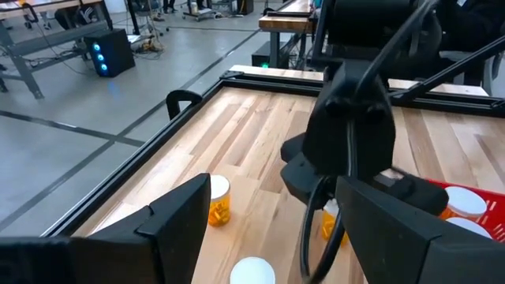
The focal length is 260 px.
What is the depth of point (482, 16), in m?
1.587
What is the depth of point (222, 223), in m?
0.377
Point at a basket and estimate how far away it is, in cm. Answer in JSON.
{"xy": [491, 220], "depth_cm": 34.8}
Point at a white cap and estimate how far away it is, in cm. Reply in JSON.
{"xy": [253, 270], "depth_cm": 25.6}
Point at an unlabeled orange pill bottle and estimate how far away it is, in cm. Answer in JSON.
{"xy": [219, 214], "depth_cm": 36.7}
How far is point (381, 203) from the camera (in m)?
0.079
